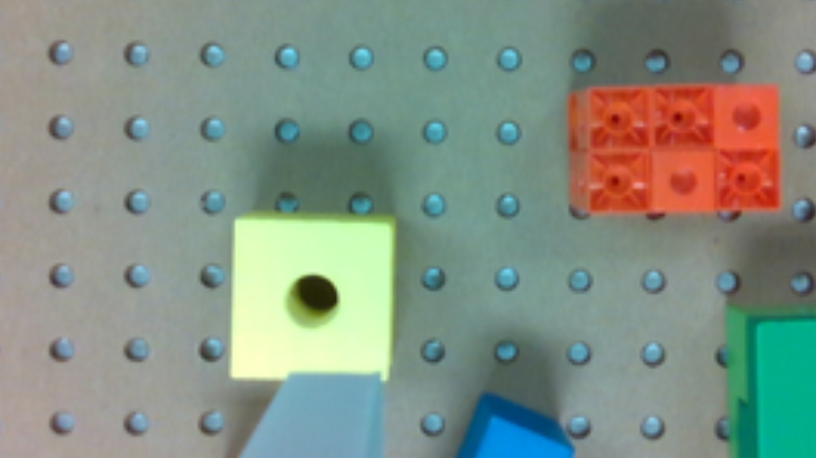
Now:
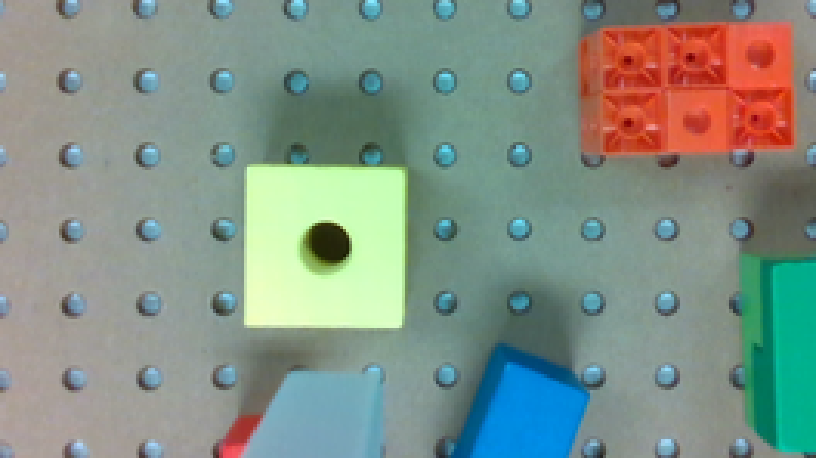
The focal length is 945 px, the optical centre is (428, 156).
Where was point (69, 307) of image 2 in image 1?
[57, 352]
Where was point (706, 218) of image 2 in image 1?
[693, 270]
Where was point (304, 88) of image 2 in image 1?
[294, 136]
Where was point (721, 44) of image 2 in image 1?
[708, 105]
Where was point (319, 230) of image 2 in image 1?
[306, 282]
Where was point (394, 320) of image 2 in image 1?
[379, 373]
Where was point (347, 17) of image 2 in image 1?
[338, 66]
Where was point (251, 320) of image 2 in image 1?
[238, 372]
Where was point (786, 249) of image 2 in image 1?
[772, 302]
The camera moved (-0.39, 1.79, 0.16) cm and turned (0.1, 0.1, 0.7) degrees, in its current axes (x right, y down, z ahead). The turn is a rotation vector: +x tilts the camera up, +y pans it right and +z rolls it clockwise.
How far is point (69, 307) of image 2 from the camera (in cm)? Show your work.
In image 1: (57, 352)
Lens distortion: small
Without the rotation = (57, 352) rotated by (-0.1, -0.1, -0.7) degrees = (57, 358)
Shift in y = 358 − 307 = 51 px
Pixels from centre = 358 − 156 = 202 px
Depth = (focal length × move down − pixels from centre × move ahead) / shift = (945 × 1.79 − 202 × 0.16) / 51 = (1691.55 − 32.32) / 51 = 1659.23 / 51 = 32.5 cm
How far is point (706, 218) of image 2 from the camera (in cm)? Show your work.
In image 1: (693, 270)
Lens distortion: small
Without the rotation = (693, 270) rotated by (-0.1, -0.1, -0.7) degrees = (693, 268)
Shift in y = 268 − 218 = 50 px
Pixels from centre = 268 − 156 = 112 px
Depth = (focal length × move down − pixels from centre × move ahead) / shift = (945 × 1.79 − 112 × 0.16) / 50 = (1691.55 − 17.92) / 50 = 1673.63 / 50 = 33.5 cm
